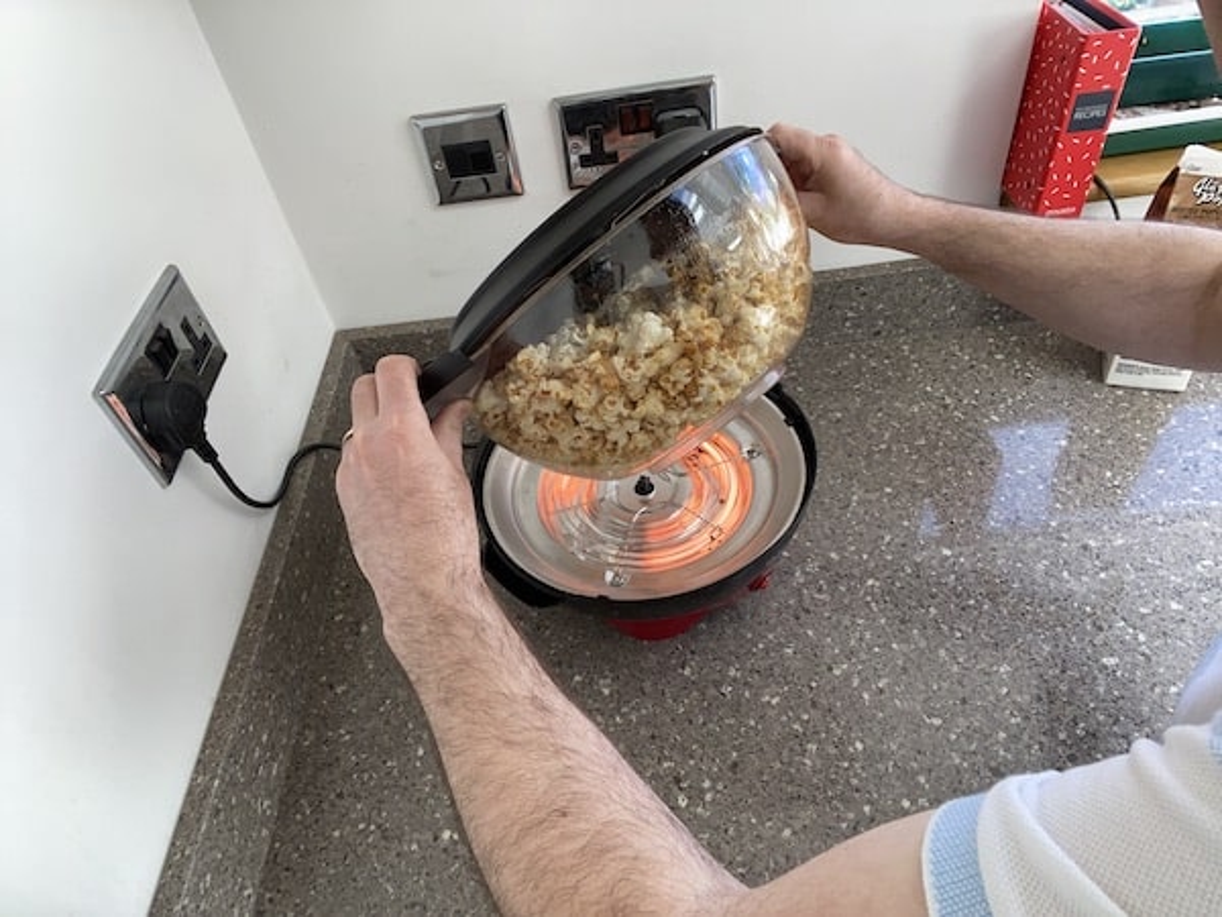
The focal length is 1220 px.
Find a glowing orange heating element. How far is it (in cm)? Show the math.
Location: (652, 510)
Opposite edges: (548, 532), (752, 488)
Size in pixels = √((752 − 548)² + (532 − 488)²) = 209 px
Physical size ≈ 17.9 cm
Distance from the camera = focal length × physical size / size in pixels = 1220 × 17.9 / 209 = 104.5 cm
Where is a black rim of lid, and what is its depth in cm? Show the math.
Location: (585, 229)
Opposite edges: (451, 335), (748, 127)
Size in pixels = √((748 − 451)² + (335 − 127)²) = 363 px
Physical size ≈ 21.9 cm
Distance from the camera = focal length × physical size / size in pixels = 1220 × 21.9 / 363 = 73.6 cm
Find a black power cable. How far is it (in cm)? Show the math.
Location: (188, 433)
Opposite edges: (135, 400), (290, 481)
Size in pixels = √((290 − 135)² + (481 − 400)²) = 175 px
Physical size ≈ 12.8 cm
Distance from the camera = focal length × physical size / size in pixels = 1220 × 12.8 / 175 = 89.2 cm
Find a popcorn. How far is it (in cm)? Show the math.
Location: (646, 361)
Opposite edges: (495, 439), (809, 276)
Size in pixels = √((809 − 495)² + (439 − 276)²) = 354 px
Physical size ≈ 23.1 cm
Distance from the camera = focal length × physical size / size in pixels = 1220 × 23.1 / 354 = 79.6 cm
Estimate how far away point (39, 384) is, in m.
0.791
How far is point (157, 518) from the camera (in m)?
0.899
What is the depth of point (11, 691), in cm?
73.7
